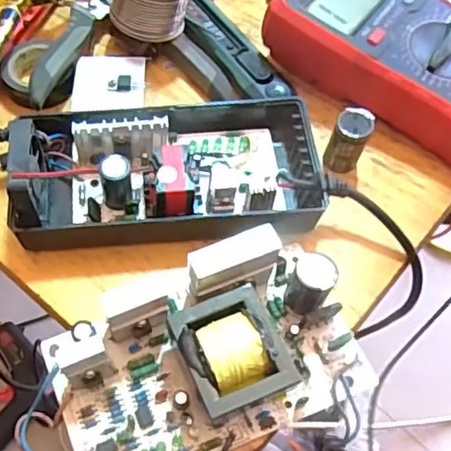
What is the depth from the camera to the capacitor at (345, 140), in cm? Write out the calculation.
Edges: (361, 108), (335, 174)
Actual size across the view: about 4.4 cm
Apparent size = sqrt((361 - 335)^2 + (174 - 108)^2) = 71 px
Focal length: about 580 px
Depth = focal length * actual size / apparent size = 580 * 4.4 / 71 = 35.9 cm
